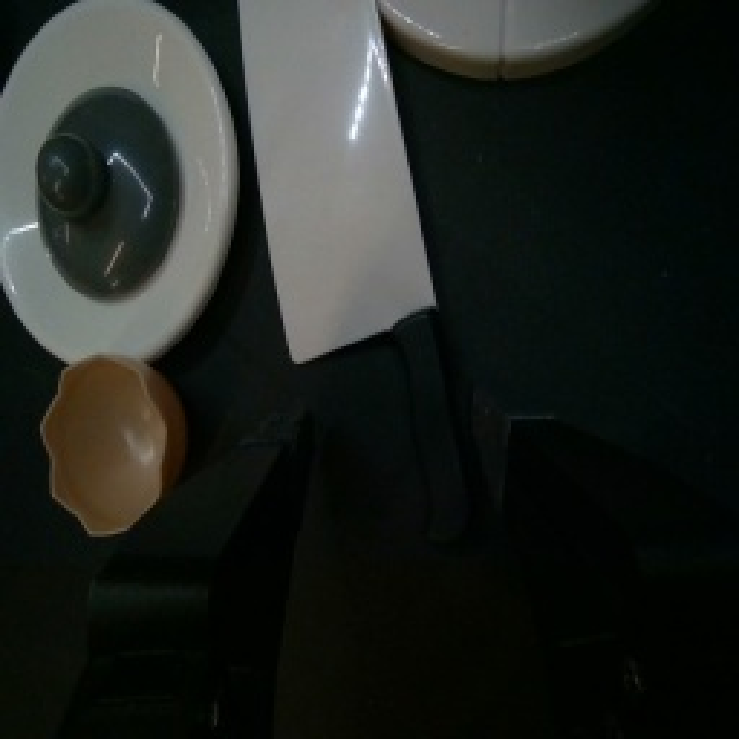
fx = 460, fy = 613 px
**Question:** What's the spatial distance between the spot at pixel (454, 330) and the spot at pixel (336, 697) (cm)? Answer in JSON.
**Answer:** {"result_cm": 8.9}

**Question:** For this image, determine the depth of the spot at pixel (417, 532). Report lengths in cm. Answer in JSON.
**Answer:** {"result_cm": 13.1}

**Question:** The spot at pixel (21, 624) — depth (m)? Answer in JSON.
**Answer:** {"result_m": 0.155}

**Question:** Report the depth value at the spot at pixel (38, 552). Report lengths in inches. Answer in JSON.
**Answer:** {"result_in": 6.1}

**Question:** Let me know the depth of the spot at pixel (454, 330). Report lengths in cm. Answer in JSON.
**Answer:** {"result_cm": 13.2}

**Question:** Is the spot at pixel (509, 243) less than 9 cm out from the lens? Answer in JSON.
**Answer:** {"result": false}

